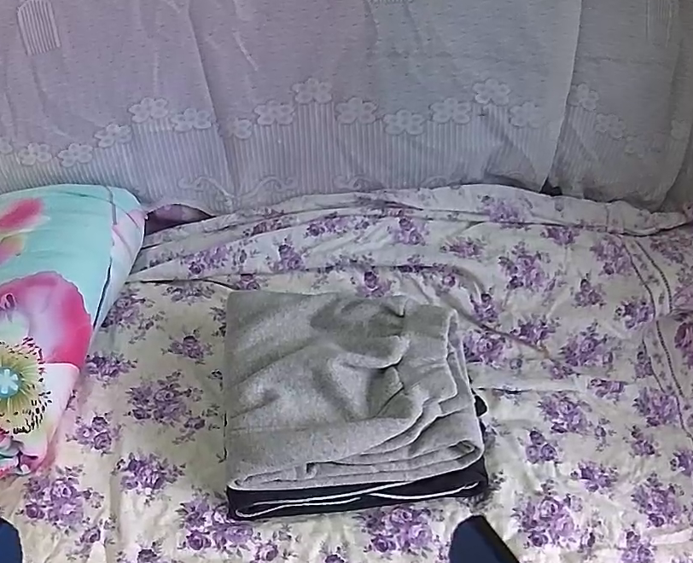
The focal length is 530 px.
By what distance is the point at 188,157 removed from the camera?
27.39 inches

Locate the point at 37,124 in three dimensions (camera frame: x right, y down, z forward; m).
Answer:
(-0.410, -0.238, 0.616)

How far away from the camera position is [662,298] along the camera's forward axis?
64.2cm

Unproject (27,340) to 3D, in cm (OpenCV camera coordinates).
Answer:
(-30.3, 4.9, 43.4)

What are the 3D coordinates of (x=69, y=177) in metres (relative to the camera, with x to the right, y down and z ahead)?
(-0.386, -0.165, 0.670)

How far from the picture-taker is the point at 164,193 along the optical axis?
0.722 meters

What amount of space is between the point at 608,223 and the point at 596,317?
172mm

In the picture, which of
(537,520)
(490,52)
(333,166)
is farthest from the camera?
(333,166)

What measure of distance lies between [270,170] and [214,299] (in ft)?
0.651

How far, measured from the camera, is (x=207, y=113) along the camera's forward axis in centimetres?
66.3

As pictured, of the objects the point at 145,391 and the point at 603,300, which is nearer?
the point at 145,391

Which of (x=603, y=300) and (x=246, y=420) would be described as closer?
(x=246, y=420)

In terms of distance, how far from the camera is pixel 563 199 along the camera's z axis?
727 millimetres

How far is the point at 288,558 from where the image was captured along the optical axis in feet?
1.291

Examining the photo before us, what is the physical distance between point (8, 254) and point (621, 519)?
743mm

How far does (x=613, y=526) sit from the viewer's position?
0.448m

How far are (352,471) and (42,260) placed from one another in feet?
1.337

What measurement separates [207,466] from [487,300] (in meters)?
0.399

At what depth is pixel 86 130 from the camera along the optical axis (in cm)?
63.9

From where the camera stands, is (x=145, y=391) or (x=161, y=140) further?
(x=161, y=140)

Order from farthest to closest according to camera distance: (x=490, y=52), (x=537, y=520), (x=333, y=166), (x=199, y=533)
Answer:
1. (x=333, y=166)
2. (x=490, y=52)
3. (x=537, y=520)
4. (x=199, y=533)

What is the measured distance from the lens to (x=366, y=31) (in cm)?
60.7

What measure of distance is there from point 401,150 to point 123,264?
39.0cm
